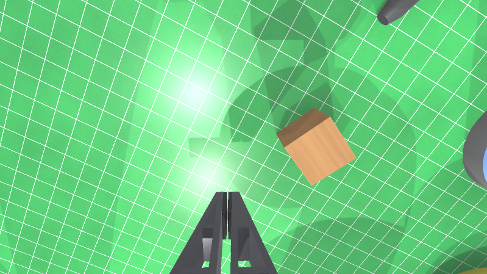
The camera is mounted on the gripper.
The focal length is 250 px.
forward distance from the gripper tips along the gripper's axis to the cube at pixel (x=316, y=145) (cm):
2.0
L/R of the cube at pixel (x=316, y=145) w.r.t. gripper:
right
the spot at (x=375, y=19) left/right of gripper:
right
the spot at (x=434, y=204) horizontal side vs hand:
right
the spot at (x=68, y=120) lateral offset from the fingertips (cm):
left: 10.7
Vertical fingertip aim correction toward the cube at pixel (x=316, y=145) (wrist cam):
up
